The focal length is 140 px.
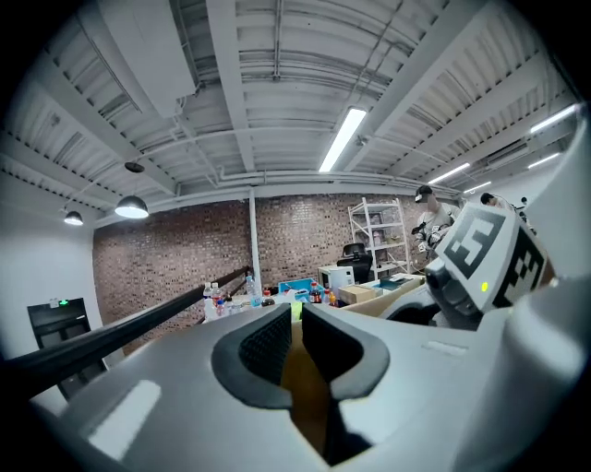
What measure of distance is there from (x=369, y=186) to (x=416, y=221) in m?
1.884

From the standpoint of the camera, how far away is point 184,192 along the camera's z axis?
266.1cm

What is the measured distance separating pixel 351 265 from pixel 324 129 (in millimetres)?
1831

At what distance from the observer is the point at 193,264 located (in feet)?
8.066

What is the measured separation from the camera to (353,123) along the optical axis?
1.165m

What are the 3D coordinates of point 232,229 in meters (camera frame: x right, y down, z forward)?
(-1.250, -0.128, 2.665)

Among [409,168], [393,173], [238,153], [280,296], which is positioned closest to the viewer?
[280,296]

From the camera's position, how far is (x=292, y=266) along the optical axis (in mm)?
2748

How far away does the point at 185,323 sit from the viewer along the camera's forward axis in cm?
207.1

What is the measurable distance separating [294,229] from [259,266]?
1.027 meters

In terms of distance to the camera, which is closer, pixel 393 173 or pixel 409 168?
pixel 409 168

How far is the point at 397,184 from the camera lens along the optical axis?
317.8 centimetres

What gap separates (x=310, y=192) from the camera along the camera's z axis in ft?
9.784

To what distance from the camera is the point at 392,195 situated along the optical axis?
336.6 cm

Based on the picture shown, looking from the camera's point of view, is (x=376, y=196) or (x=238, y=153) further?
(x=376, y=196)

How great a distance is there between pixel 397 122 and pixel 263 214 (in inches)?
117.36

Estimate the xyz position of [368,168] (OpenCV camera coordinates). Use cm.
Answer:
(186.9, -169.2, 305.2)
